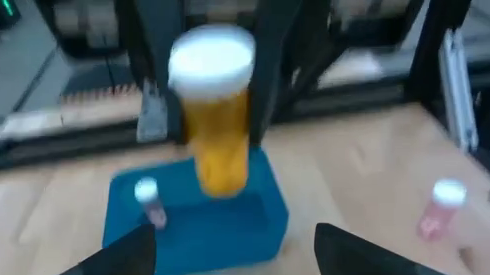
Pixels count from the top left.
Operator: If the two vertical halves of the frame changed places, would the pink bottle located at (448,193) be found to the right of the centre line?
Robot: no
Operator: If you spun the picture half a turn, which of the white cap located at (210,68) or the pink bottle located at (448,193) would sit lower in the frame?
Robot: the white cap
Operator: If one person said the white cap located at (210,68) is left of the pink bottle located at (448,193) and another said the pink bottle located at (448,193) is left of the white cap located at (210,68), which claim would be wrong, the second claim or the first claim?
Robot: the second claim
Operator: By the rule that equal-sized things look smaller with distance, which of two equal-sized objects at these positions would seem smallest, the white cap located at (210,68) or the pink bottle located at (448,193)?
Robot: the pink bottle
Operator: Suppose the lens is sharp at the distance of the white cap located at (210,68). Is the pink bottle located at (448,193) blurry from being behind the focus or in front of the focus?
Robot: behind the focus
